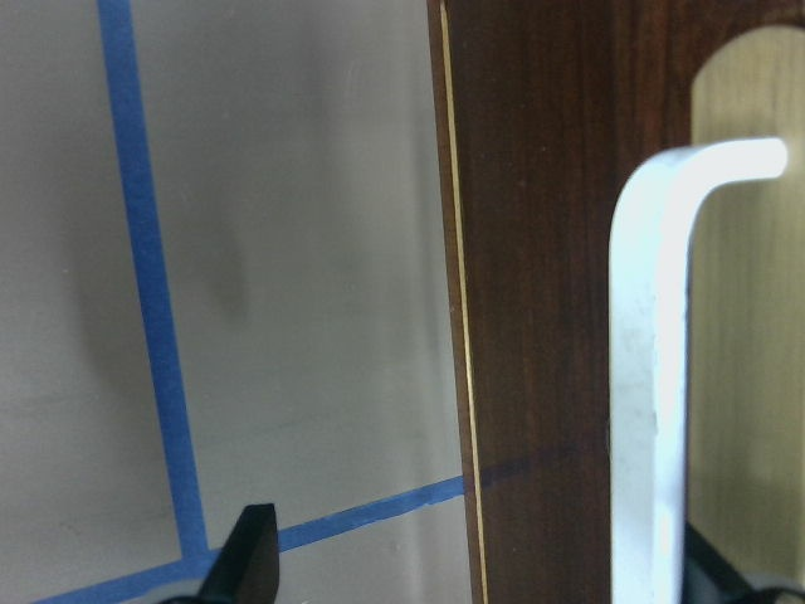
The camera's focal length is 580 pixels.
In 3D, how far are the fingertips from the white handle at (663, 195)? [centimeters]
9.9 cm
